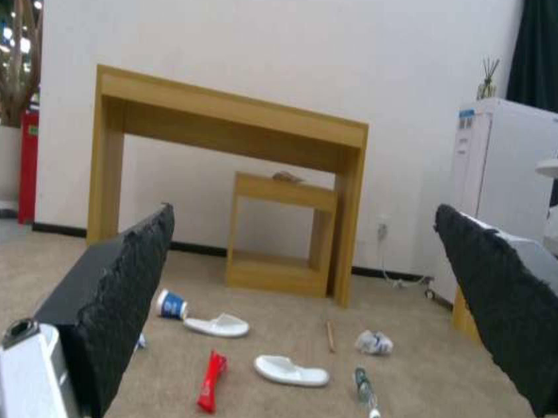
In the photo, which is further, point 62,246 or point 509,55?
point 509,55

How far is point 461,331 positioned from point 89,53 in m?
2.582

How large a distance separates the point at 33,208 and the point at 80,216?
384 millimetres

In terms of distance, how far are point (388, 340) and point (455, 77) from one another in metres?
1.837

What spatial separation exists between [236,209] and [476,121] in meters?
1.504

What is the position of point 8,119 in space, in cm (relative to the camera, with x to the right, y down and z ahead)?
(-191.0, -47.5, 221.3)

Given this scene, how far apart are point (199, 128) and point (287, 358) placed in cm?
111.6

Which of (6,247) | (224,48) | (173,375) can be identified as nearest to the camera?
(173,375)

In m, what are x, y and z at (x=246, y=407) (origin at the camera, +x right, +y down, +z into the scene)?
(-0.097, 0.438, 0.916)

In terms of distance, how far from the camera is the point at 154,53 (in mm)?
2074

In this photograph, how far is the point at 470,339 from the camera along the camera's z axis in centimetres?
167.0

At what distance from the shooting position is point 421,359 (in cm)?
137.2

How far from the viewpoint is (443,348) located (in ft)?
4.994

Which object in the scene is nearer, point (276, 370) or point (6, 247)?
point (276, 370)

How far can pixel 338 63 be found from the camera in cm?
227.8

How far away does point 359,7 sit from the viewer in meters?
2.263

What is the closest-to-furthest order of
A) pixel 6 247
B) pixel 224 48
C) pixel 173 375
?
pixel 173 375 < pixel 6 247 < pixel 224 48

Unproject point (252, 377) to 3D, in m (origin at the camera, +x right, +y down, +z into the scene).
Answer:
(-0.093, 0.426, 1.048)

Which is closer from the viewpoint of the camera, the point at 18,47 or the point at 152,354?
the point at 152,354

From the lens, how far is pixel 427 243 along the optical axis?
2524 mm

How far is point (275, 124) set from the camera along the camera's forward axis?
1.635m

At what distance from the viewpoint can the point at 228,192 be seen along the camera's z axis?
223.6 cm

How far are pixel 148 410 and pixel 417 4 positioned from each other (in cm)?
254.4
